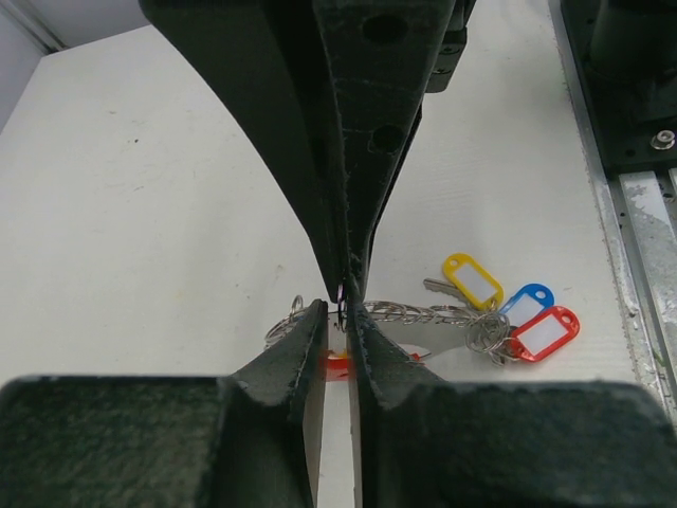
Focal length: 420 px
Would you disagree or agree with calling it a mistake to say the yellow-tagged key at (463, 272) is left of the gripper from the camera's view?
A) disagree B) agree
B)
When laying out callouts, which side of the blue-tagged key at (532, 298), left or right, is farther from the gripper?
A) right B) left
A)
